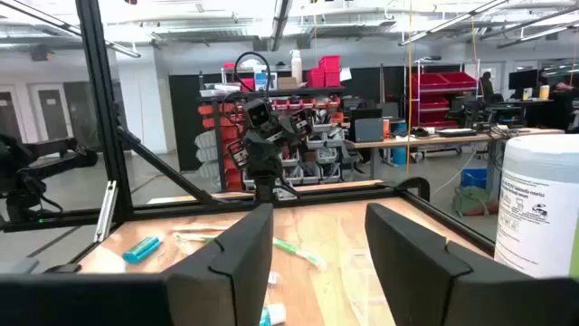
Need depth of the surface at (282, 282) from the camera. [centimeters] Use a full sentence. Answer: The distance between the lens and the surface at (282, 282) is 44.4 cm.
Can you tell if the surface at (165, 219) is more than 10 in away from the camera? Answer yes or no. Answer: Yes
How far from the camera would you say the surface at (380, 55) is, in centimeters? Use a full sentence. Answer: The surface at (380, 55) appears at a camera distance of 503.7 cm.
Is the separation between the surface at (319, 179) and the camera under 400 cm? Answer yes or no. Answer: Yes
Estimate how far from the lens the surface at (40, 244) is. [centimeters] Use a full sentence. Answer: Relative to the camera, the surface at (40, 244) sits at a depth of 69.4 cm.
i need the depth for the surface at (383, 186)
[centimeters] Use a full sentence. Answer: The distance between the lens and the surface at (383, 186) is 83.1 cm.
